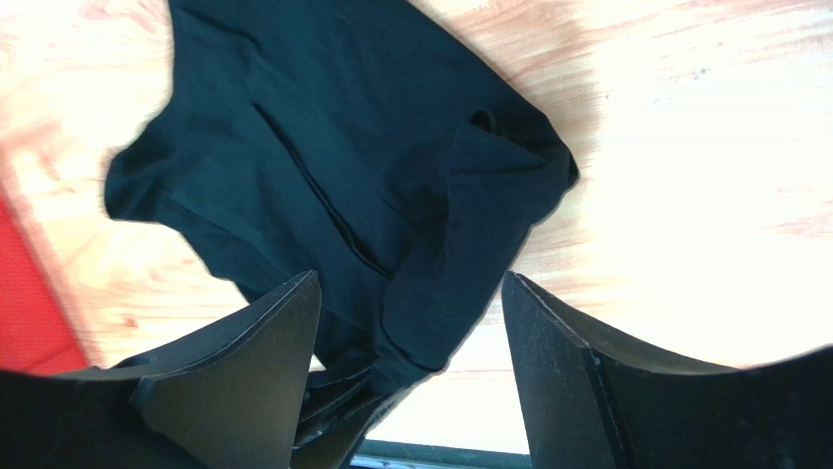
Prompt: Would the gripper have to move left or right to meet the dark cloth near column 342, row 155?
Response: To reach the dark cloth near column 342, row 155, the hand has to go left.

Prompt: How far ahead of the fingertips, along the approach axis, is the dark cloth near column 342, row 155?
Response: The approach-axis offset between the TCP and the dark cloth near column 342, row 155 is 0.130 m.

